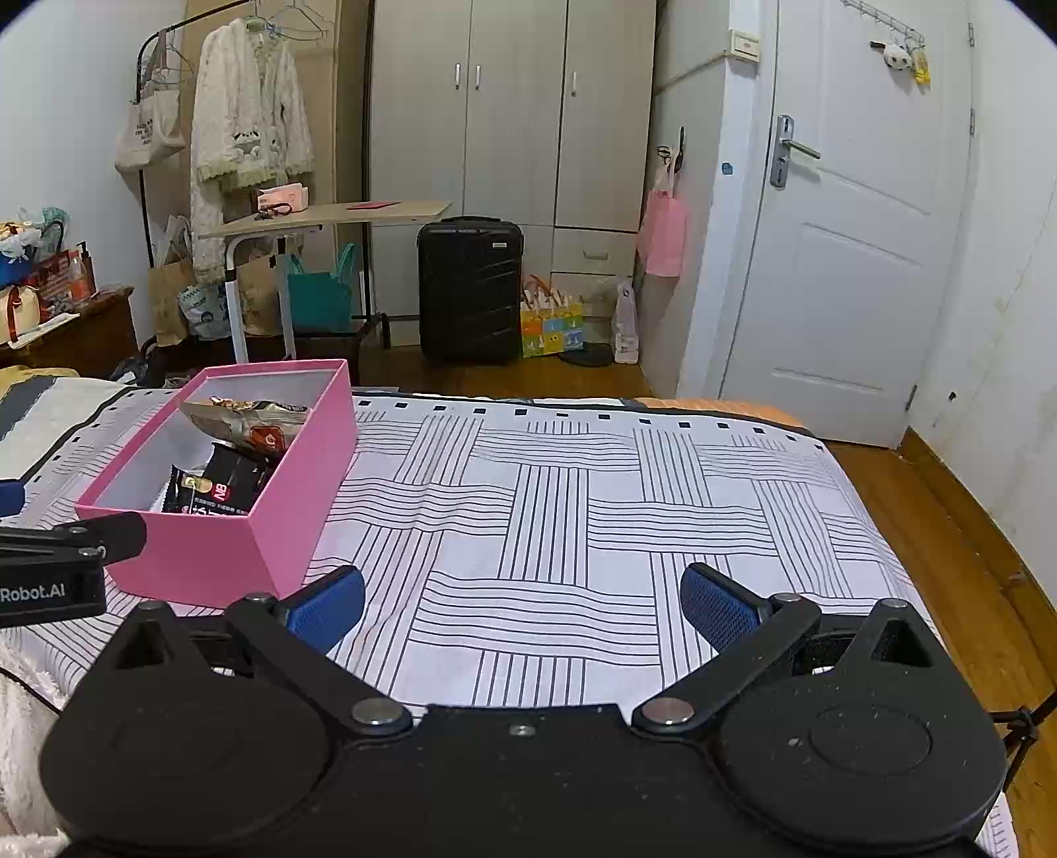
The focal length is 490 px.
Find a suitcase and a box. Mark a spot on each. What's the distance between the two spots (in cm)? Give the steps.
Suitcase: at (468, 257), depth ≈ 156.0 cm
Box: at (211, 561), depth ≈ 31.9 cm
Gap in the image plane ≈ 76.1 cm
Depth gap = 156.0 - 31.9 = 124.1 cm
Distance = sqrt(gap in the image plane^2 + depth gap^2) = sqrt(76.1^2 + 124.1^2) = 145.6 cm
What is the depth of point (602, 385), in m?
1.751
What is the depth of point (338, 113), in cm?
142.3
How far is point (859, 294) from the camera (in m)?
1.227
